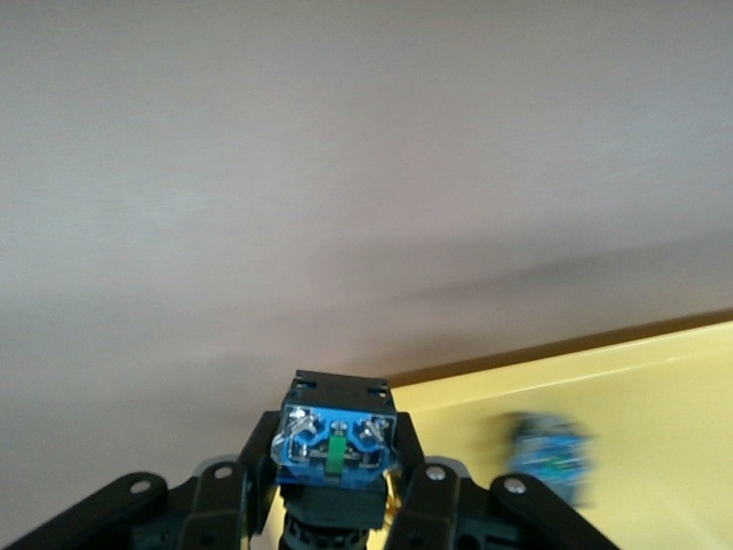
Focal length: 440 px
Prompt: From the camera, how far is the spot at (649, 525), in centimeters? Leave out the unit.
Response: 26.0

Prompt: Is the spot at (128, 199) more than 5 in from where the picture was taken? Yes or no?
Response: Yes.

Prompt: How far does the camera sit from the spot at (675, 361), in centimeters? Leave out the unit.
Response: 24.7

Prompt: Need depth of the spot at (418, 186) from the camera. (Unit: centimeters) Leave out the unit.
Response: 23.6

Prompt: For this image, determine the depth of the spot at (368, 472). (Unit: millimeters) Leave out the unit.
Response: 128

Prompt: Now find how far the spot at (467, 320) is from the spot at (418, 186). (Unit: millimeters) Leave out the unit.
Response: 78

